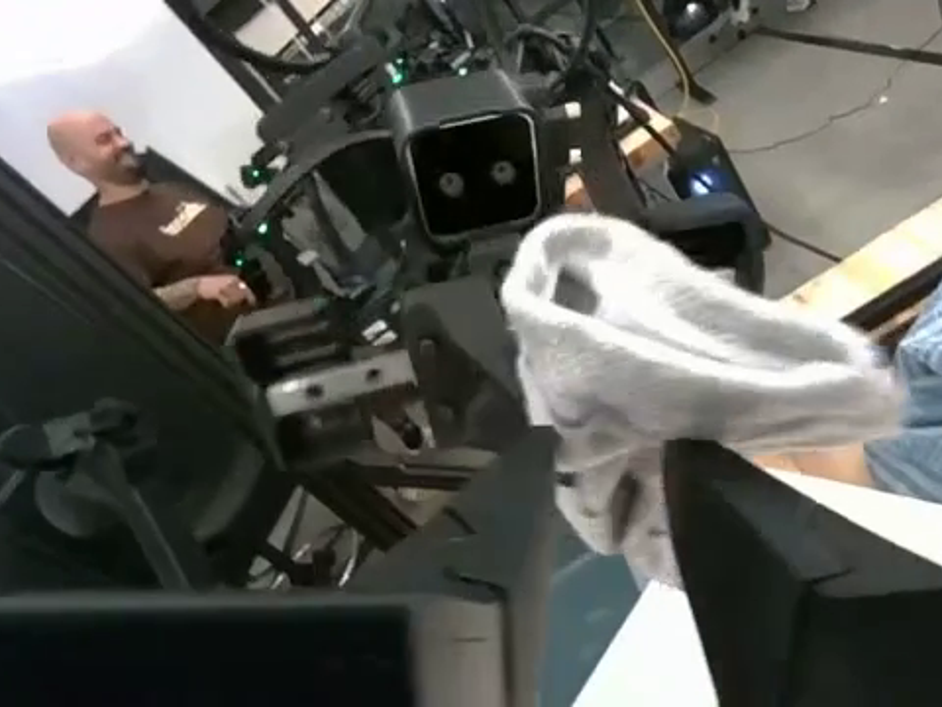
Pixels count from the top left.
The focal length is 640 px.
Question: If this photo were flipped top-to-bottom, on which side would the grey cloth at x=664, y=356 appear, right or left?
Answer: Right.

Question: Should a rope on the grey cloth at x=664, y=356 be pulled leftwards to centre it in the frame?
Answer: Yes.

